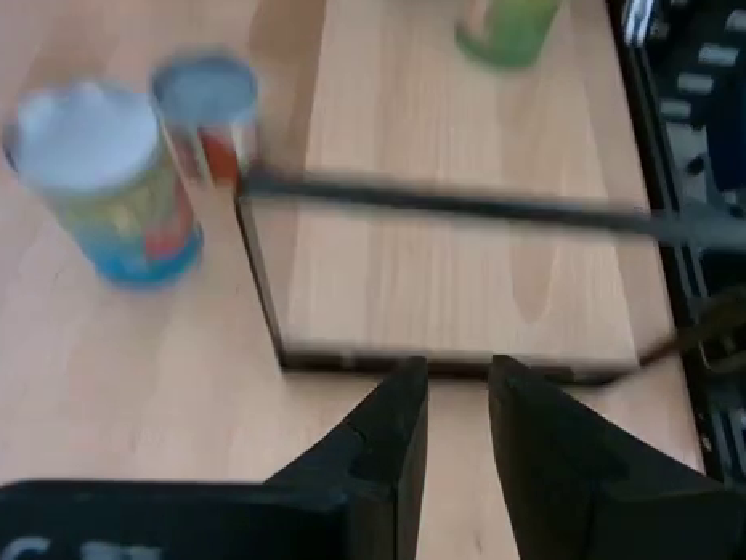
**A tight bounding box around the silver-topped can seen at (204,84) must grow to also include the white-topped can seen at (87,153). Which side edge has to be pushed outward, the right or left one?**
left

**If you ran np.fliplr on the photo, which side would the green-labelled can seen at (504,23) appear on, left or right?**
left

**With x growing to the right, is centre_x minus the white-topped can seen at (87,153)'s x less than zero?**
no

